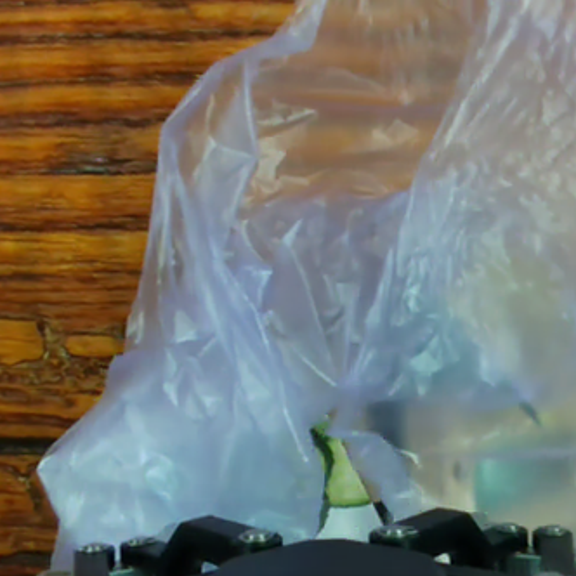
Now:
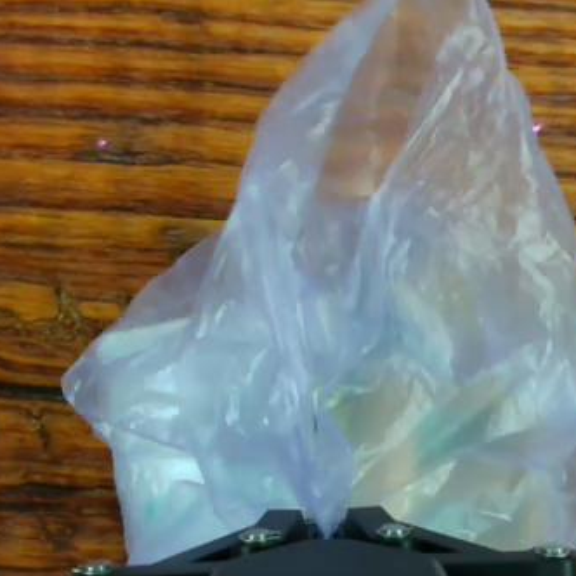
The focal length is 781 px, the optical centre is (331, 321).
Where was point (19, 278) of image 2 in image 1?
out of view
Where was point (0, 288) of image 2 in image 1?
out of view
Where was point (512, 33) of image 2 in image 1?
out of view
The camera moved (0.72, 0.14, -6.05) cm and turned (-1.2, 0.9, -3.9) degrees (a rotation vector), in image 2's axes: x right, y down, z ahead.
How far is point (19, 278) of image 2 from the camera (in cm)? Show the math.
Match in image 1: out of view, so can't triangulate
Depth ≈ 42.7 cm
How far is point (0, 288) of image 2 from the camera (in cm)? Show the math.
Match in image 1: out of view, so can't triangulate
Depth ≈ 42.7 cm
